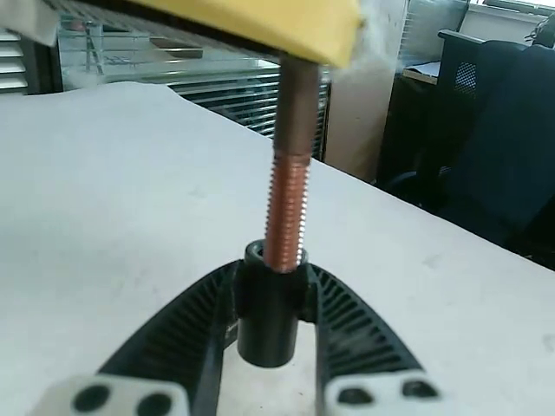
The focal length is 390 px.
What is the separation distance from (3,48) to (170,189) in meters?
0.460

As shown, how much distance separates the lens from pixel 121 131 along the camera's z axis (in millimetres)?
531

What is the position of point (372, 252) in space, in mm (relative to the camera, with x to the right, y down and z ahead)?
(87, 45, 392)

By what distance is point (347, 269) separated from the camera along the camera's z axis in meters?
0.361

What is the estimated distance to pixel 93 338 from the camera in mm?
248

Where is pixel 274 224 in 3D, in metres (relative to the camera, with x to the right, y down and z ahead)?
(-0.003, 0.005, 0.112)

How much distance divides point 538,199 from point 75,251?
535 mm

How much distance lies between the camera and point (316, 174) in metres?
0.527

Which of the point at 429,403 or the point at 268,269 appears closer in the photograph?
the point at 429,403

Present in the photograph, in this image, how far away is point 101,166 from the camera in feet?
1.444

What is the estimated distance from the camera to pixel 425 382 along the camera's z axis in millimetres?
78

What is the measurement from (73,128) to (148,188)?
0.187 meters

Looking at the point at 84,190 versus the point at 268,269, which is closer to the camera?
the point at 268,269

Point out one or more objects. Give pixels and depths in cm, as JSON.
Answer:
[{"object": "black sleeve", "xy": [267, 327], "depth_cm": 12.3}]

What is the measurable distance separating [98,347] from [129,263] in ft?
0.263

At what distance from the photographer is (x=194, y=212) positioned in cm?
38.8

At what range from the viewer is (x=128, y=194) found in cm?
39.9

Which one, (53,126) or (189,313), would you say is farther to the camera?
(53,126)
